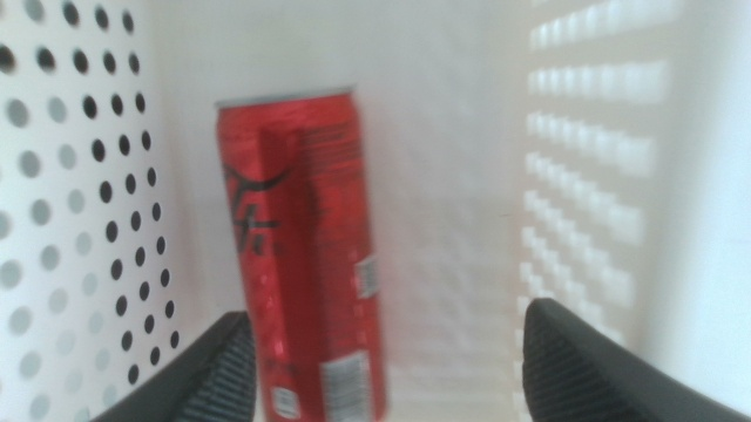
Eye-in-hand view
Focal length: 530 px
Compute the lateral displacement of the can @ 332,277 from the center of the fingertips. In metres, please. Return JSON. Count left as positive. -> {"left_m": 0.019}
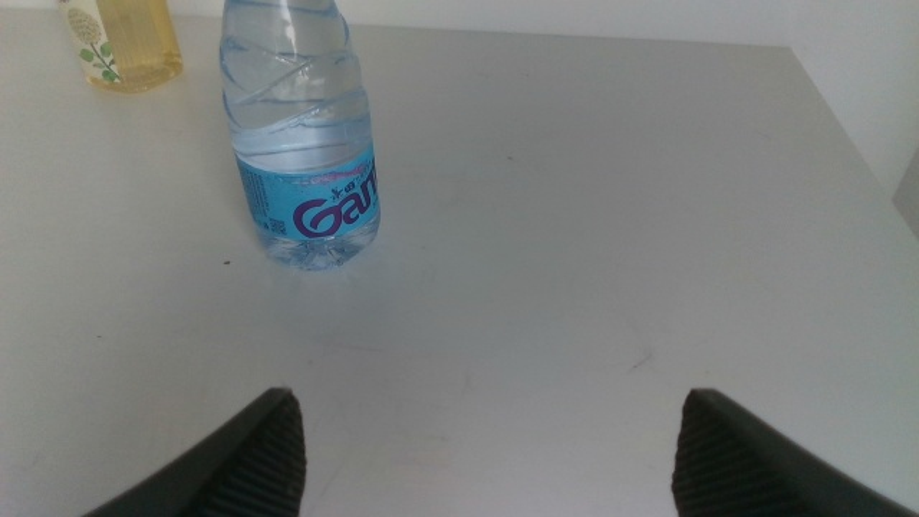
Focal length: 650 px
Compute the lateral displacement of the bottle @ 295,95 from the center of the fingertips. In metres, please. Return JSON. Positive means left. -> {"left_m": 0.077}
